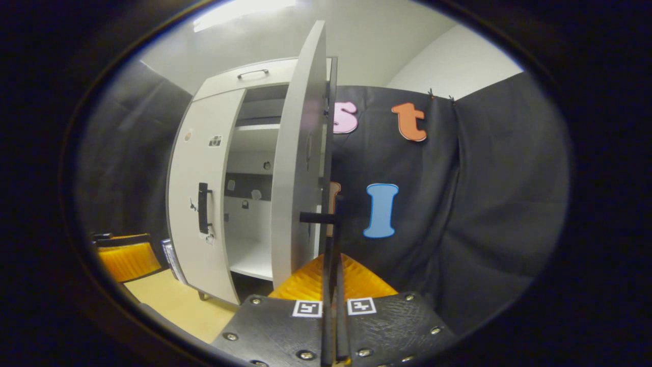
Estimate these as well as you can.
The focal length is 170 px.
[INFO] closest to lens, the spot at pixel (397, 103) or the spot at pixel (293, 98): The spot at pixel (293, 98)
[INFO] the spot at pixel (365, 137) observed depth: 0.717 metres
[INFO] camera-to-spot at pixel (251, 154) distance: 0.681 metres
[INFO] the spot at pixel (396, 237) distance to camera: 0.701 metres
[INFO] sensor-to-spot at pixel (427, 179) distance: 0.675 metres
